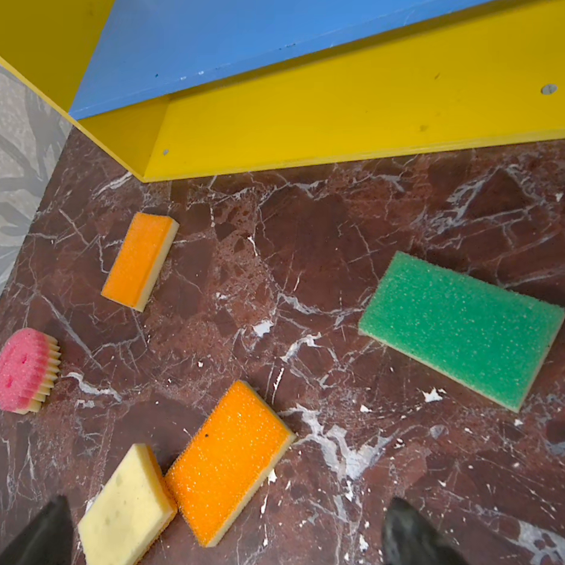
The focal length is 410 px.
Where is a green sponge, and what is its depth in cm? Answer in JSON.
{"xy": [479, 330], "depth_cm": 28.1}
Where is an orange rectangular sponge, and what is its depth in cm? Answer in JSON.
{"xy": [243, 441], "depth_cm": 35.0}
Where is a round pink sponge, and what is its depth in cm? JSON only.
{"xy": [26, 373], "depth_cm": 53.3}
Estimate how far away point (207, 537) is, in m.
0.337
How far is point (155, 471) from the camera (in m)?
0.378
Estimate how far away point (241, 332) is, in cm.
41.6
